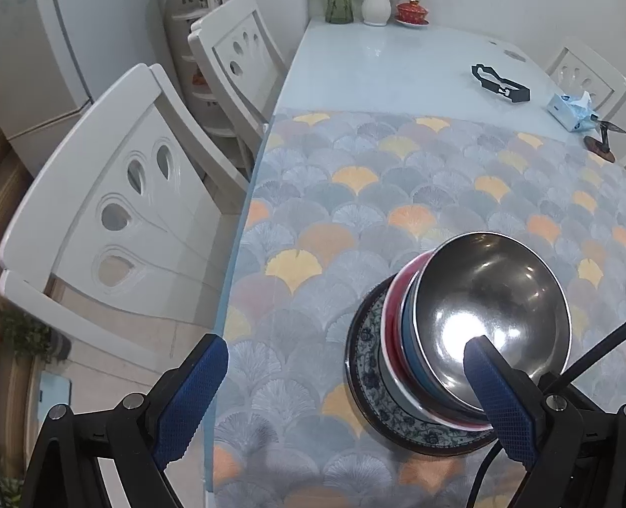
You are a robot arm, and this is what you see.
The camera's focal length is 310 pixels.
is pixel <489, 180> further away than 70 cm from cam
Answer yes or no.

No.

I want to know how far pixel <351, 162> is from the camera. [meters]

0.392 m.

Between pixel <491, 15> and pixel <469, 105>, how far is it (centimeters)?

69.7 cm.

